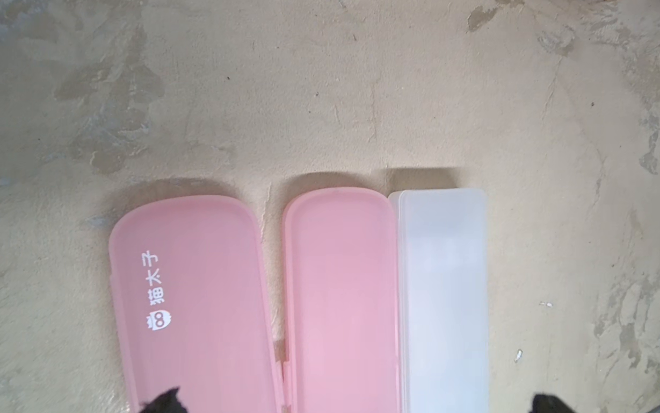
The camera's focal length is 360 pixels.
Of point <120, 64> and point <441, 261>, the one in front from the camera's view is point <120, 64>.
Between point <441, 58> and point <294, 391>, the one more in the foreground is point <294, 391>.
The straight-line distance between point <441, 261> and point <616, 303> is 22.3 cm.
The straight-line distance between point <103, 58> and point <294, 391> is 20.1 cm.
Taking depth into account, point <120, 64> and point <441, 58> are 20.6 cm apart.
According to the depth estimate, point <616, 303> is 33.0 cm from the camera.
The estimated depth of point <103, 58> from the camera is 20.2 cm.
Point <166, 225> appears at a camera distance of 19.5 cm.
